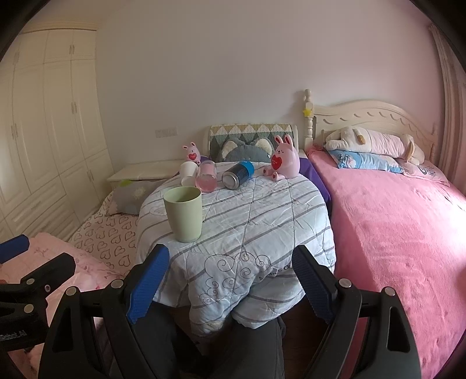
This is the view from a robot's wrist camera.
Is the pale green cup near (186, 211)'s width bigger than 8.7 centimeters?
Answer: No
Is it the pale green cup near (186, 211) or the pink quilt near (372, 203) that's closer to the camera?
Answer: The pale green cup
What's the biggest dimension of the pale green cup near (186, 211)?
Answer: 11.8 centimeters
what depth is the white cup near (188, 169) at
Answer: 59.3 centimeters
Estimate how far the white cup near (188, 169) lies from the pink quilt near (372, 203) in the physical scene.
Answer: 82.2 centimeters
